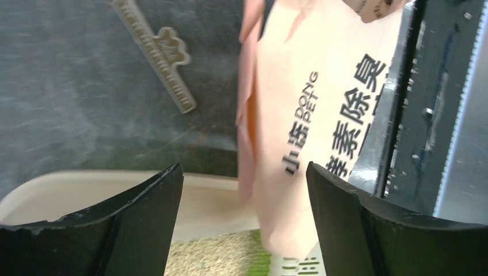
If the image is read out row by row starting from the top, is the toothed beige strip at pixel column 164, row 54 reached before the clean litter at pixel column 213, row 259? Answer: Yes.
Relative to the clean litter at pixel column 213, row 259, does the gripper go toward or away from it when sliding slightly right in the camera's view? Answer: Away from.
